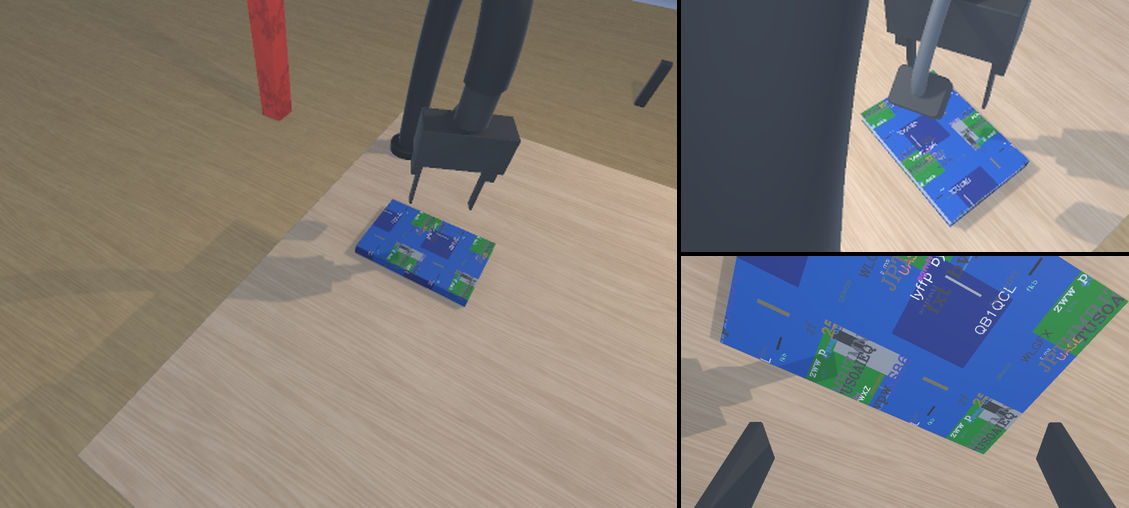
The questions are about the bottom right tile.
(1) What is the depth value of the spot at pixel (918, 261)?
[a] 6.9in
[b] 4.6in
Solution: [a] 6.9in
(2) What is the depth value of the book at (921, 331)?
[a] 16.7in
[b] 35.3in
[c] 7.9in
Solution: [c] 7.9in
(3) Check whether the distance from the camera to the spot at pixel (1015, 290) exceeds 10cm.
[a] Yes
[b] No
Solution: [a] Yes
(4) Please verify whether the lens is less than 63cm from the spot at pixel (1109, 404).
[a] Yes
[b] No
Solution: [a] Yes
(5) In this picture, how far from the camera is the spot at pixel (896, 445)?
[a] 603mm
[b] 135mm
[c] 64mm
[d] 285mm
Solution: [d] 285mm
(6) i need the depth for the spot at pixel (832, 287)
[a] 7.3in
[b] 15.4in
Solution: [a] 7.3in
